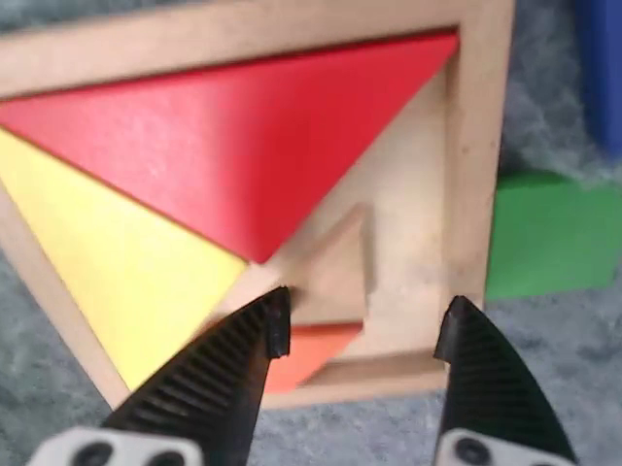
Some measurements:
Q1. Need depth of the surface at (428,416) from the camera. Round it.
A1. 18 cm

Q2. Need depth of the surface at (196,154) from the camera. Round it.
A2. 10 cm

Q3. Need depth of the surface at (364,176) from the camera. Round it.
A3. 11 cm

